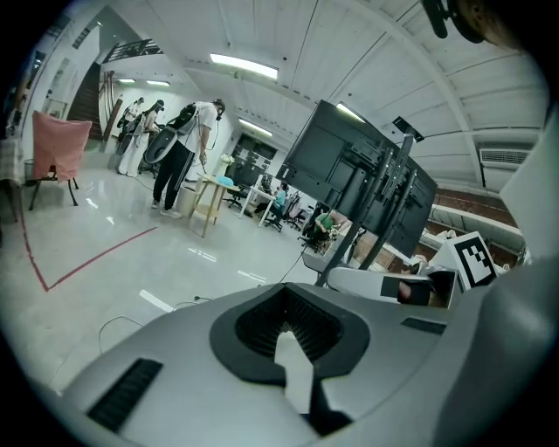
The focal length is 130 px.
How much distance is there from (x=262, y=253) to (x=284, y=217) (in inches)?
60.89

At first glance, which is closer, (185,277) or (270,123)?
(185,277)

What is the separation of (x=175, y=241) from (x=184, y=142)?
3.643 feet

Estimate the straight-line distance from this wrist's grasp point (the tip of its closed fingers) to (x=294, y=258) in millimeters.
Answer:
2360

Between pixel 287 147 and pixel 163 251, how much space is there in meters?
4.714

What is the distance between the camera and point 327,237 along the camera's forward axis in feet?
10.361

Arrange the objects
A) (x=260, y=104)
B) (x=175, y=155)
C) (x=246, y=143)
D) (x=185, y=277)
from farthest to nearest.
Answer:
1. (x=246, y=143)
2. (x=260, y=104)
3. (x=175, y=155)
4. (x=185, y=277)

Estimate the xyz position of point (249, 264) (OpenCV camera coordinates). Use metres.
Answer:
(-0.381, 0.549, 1.531)

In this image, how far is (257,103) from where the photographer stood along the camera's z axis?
287.2 centimetres

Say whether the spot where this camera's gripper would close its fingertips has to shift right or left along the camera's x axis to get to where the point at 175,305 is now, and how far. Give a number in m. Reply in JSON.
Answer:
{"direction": "left", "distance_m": 0.704}

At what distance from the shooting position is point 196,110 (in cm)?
109.3

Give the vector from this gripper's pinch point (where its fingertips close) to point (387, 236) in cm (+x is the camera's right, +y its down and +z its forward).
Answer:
(62.7, 4.4, 54.9)

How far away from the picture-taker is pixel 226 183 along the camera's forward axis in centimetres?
145.1

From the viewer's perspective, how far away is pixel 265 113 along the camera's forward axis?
130.04 inches

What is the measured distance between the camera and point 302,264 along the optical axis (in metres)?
2.321

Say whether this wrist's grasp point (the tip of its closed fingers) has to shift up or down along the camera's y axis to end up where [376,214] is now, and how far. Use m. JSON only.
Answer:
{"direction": "up", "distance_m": 0.089}

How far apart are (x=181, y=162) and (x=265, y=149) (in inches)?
150.83

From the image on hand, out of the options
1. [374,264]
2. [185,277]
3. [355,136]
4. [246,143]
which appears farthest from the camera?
[246,143]

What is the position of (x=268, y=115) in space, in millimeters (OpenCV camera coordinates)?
(-364, -3131, 3343)

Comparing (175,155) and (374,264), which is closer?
(175,155)

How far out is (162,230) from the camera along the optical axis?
119.4 cm

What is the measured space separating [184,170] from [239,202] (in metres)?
2.524

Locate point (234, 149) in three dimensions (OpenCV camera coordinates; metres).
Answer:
(-1.756, -2.676, 4.524)

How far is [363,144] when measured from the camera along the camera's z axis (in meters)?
0.648

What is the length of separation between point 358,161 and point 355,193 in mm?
220

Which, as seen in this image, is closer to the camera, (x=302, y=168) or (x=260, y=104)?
(x=302, y=168)

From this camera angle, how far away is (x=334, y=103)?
182.1 centimetres
